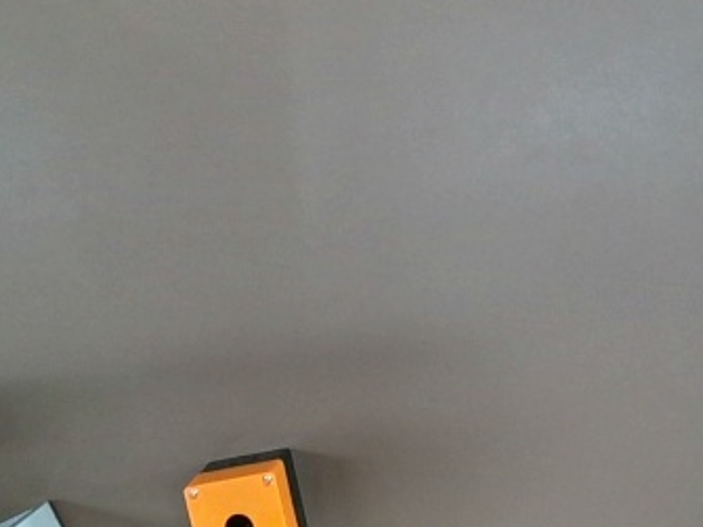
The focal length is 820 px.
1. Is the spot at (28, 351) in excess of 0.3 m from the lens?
yes
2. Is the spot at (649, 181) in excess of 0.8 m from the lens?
no
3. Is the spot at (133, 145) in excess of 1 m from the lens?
no
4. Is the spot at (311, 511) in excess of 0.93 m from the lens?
no
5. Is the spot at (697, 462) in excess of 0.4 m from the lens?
yes
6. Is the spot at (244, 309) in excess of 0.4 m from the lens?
yes
